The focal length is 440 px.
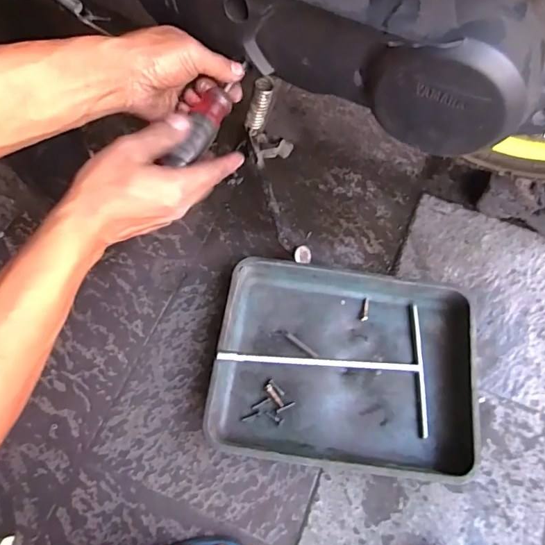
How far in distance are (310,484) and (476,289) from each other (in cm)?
38.6

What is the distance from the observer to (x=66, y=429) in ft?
1.961

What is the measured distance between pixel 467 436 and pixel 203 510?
356 mm

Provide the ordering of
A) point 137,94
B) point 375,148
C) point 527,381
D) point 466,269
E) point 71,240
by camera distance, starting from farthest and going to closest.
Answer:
point 375,148 > point 466,269 > point 527,381 > point 137,94 > point 71,240

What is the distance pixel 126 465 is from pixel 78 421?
0.293ft

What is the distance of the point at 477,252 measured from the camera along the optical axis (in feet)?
2.341

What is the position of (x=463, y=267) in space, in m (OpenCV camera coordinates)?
(0.310, -0.007, 0.701)

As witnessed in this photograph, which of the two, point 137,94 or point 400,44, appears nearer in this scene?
point 400,44

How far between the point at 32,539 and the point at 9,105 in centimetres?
50.4

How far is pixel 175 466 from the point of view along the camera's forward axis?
0.582 meters

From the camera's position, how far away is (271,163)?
756mm

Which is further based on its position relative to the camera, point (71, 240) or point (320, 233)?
point (320, 233)

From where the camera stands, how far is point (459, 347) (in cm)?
63.2

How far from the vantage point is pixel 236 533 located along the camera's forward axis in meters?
0.549

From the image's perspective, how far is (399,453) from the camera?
0.582 m

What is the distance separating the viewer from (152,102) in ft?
1.387

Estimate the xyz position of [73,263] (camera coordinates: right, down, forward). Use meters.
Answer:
(-0.150, -0.006, 0.346)

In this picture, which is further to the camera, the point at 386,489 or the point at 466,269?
the point at 466,269

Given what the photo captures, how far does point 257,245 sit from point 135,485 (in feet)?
1.244

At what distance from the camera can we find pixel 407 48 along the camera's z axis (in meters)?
0.354

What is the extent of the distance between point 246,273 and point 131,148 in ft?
1.058

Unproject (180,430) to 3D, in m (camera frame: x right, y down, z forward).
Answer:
(-0.122, 0.215, 0.601)

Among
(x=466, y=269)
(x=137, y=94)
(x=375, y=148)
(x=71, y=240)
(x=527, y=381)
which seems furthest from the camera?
(x=375, y=148)
